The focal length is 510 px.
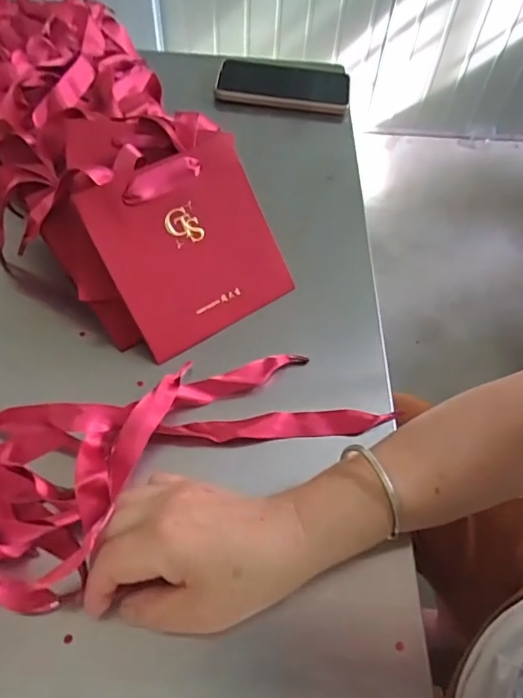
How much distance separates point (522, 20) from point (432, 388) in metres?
1.37

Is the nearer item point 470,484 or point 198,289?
point 470,484

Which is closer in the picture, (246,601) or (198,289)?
(246,601)

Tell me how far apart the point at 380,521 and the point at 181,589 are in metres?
0.12

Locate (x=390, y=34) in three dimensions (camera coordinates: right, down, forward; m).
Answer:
(0.441, -1.077, 1.744)

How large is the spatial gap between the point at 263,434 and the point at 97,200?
8.30 inches

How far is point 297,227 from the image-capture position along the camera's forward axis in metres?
0.64

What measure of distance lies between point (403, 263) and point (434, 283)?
0.12 meters

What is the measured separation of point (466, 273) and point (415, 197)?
1.143 feet

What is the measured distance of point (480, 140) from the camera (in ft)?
6.59

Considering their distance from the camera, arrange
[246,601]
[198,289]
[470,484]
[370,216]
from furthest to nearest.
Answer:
1. [370,216]
2. [198,289]
3. [470,484]
4. [246,601]

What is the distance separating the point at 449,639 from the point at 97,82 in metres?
0.76

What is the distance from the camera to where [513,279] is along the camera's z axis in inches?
63.43

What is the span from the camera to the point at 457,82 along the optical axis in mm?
1890

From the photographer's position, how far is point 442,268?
1.62 meters

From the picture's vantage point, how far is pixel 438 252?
1.66m

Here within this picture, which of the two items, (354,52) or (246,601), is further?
(354,52)

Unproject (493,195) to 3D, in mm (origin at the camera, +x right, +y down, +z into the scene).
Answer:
(833, -548, 1824)

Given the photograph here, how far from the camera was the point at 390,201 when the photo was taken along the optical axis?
1.75m

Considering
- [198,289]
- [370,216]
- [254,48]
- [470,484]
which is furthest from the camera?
[254,48]

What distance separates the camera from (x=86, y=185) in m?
0.38

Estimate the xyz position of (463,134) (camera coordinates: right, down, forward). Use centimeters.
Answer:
(79.5, -84.2, 200.3)

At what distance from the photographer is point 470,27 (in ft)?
5.84
